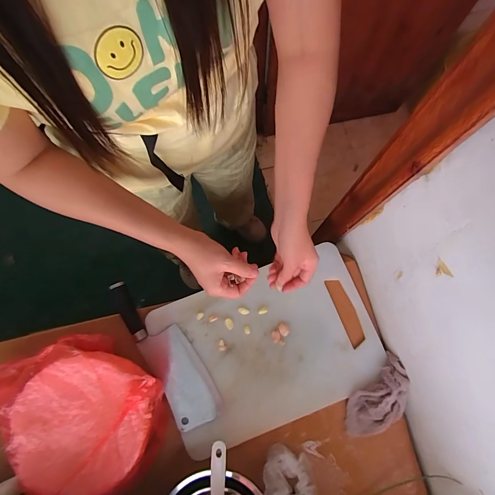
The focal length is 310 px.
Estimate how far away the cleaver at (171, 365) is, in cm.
56.0
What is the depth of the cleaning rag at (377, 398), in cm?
52.5
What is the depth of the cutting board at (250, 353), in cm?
55.1
